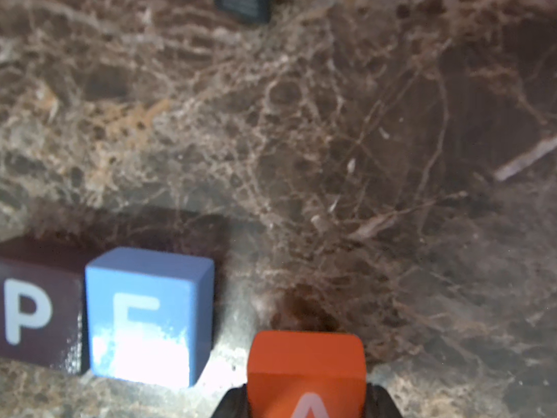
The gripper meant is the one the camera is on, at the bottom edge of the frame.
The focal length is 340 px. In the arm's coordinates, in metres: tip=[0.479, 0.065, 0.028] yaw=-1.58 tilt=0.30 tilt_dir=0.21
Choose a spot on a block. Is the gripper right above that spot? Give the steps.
Block: pixel (305, 405)
Going straight down, the gripper lands at: (303, 406)
Offset right in the image: about 0.002 m
Offset up in the image: about 0.008 m
Image right, in the arm's axes = (cos(yaw), sin(yaw)) = (cos(-1.58), sin(-1.58)) = (-0.009, -1.000)
Image up, in the arm's axes = (-sin(yaw), cos(yaw)) = (1.000, -0.009)
Move = offset right * image right + offset up * image up = 0.002 * (-0.009, -1.000) + 0.008 * (1.000, -0.009) = (0.008, -0.002) m
Goal = tip + move = (0.479, 0.065) + (0.008, -0.002) = (0.487, 0.063) m
Length of the move = sqrt(0.008^2 + (-0.002)^2) = 0.008 m
Lined up (within 0.02 m)? 0.008 < 0.02, so yes
